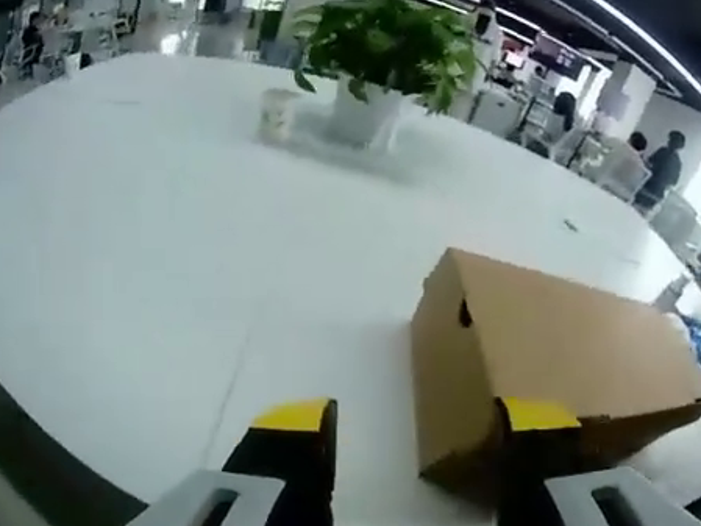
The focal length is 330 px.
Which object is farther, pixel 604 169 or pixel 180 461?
pixel 604 169

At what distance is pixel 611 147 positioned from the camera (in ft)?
7.663

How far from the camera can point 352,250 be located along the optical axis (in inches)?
14.40

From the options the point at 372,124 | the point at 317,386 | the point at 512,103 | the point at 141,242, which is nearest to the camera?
the point at 317,386

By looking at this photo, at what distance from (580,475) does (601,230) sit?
2.789 feet

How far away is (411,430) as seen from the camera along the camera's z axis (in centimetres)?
22.2

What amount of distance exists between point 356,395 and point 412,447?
0.058 metres

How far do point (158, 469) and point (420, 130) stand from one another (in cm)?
85.9

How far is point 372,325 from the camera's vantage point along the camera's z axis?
293 mm

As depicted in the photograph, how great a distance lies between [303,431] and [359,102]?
557mm

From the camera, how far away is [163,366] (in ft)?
0.700

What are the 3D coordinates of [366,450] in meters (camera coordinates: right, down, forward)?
(0.006, 0.130, 0.204)

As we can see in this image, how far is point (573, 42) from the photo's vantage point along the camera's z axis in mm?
4291

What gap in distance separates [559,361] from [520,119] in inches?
134.36

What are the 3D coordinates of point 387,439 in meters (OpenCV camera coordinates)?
(0.023, 0.127, 0.214)

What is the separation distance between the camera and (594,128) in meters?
2.858

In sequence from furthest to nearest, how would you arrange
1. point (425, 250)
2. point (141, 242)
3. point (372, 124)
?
point (372, 124), point (425, 250), point (141, 242)

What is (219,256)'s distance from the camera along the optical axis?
31.1cm

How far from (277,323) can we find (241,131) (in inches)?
16.24

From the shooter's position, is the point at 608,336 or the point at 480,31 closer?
the point at 608,336

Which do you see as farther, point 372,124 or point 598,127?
point 598,127

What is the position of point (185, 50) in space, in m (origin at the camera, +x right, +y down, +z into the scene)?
(-2.673, -3.127, 3.804)

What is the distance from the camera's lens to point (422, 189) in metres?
0.527
